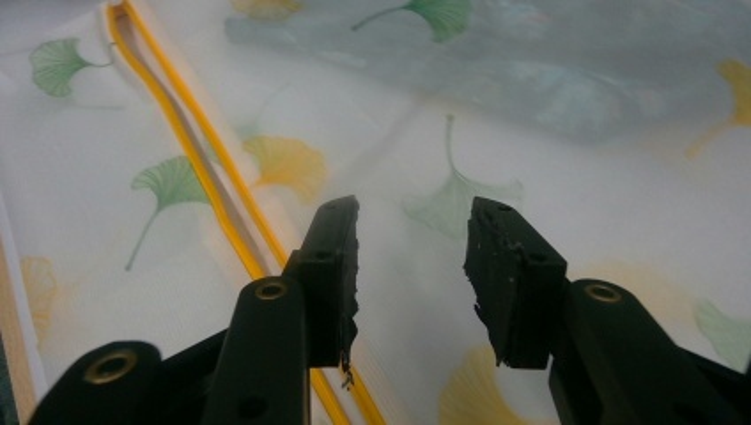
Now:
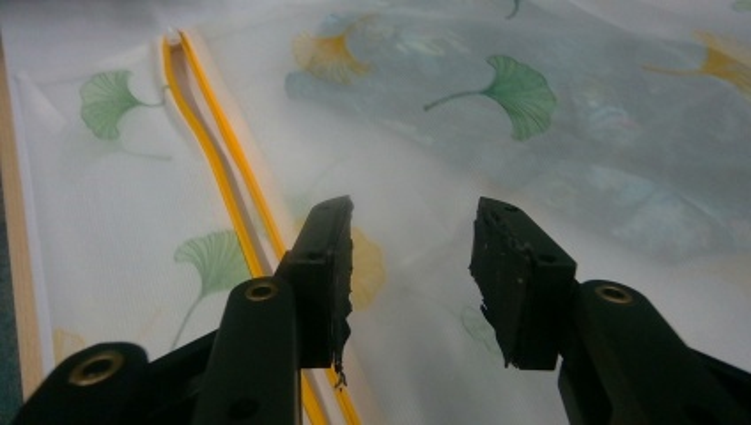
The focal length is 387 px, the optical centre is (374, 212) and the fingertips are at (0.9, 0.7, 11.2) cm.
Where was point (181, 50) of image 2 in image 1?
[126, 14]
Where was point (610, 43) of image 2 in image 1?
out of view
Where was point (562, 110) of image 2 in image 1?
[477, 12]
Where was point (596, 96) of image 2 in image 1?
out of view
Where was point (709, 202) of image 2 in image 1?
[616, 78]
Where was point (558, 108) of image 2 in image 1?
[474, 11]
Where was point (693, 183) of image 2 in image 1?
[601, 63]
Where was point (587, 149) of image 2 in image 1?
[503, 45]
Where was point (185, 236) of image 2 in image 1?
[140, 167]
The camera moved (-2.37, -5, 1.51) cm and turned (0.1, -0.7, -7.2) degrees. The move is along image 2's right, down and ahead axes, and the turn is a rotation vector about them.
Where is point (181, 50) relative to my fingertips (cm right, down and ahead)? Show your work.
In image 1: (126, 14)
Lens distortion: small
Corrected for the turn = (126, 14) rotated by (-0.1, 0.7, 7.2) degrees = (159, -13)
Parallax in y = -13 - 50 = -63 px
Pixels from centre = -13 - 212 = -225 px
Depth = (focal length * move down - pixels from centre * move ahead) / parallax = (387 * (-5) - (-225) * 1.51) / (-63) = (-1935 - (-339.75)) / (-63) = -1595.25 / (-63) = 25.3 cm
Right of the camera ~ -12.7 cm
Down from the camera ~ -10.8 cm
Offset = (right, down, depth) - fingertips = (-12.7, -10.8, 25.3) - (0.9, 0.7, 11.2) = (-13.6, -11.5, 14.1) cm
Between the fingers? no
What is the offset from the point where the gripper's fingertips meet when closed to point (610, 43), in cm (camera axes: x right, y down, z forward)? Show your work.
In image 1: out of view, so can't triangulate
Depth by eye ~ 23.7 cm
Right of the camera ~ 14.6 cm
Down from the camera ~ -10.5 cm
Offset = (right, down, depth) - fingertips = (14.6, -10.5, 23.7) - (0.9, 0.7, 11.2) = (13.7, -11.2, 12.5) cm
Between the fingers? no
